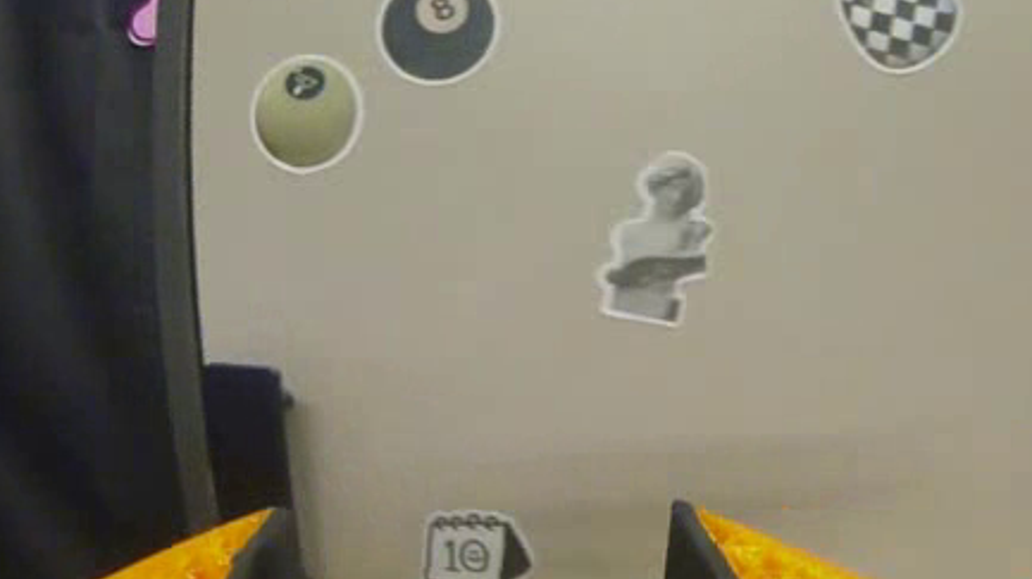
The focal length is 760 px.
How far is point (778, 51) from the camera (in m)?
0.250
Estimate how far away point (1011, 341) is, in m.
0.230
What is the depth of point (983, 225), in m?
0.233
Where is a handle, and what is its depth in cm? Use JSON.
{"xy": [251, 437], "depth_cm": 25.9}
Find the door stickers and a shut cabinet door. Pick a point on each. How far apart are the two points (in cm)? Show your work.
Door stickers: at (437, 27), depth ≈ 27.6 cm
Shut cabinet door: at (620, 282), depth ≈ 26.1 cm
Gap in the image plane ≈ 12.4 cm
Depth gap = 27.6 - 26.1 = 1.5 cm
Straight-line distance = √(gap in the image plane² + depth gap²) = √(12.4² + 1.5²) = 12.5 cm
